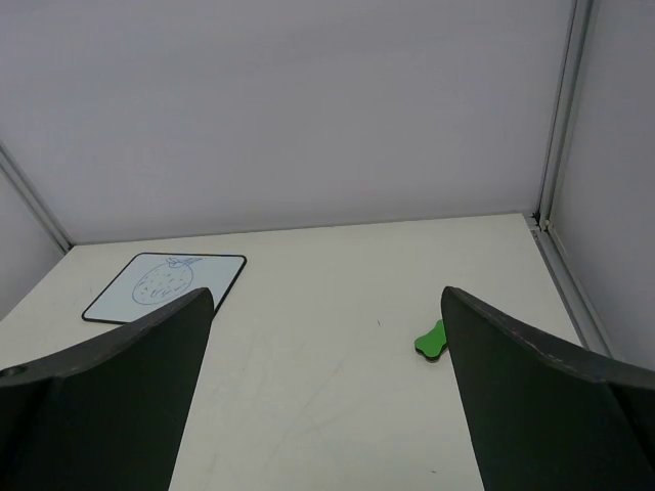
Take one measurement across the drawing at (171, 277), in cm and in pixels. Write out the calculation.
Physical size ~ 15.9 cm
Edge pixels: (136, 302), (199, 258)
Size in the image = sqrt((199 - 136)**2 + (302 - 258)**2) = 77 px
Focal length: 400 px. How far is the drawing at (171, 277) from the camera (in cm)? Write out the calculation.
Depth = focal length * physical size / size in the image = 400 * 15.9 / 77 = 82.6 cm
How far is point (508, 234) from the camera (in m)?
0.785
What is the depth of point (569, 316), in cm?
62.6
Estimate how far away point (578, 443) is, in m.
0.068
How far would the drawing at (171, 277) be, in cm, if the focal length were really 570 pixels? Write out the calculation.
Depth = focal length * physical size / size in the image = 570 * 15.9 / 77 = 117.7 cm
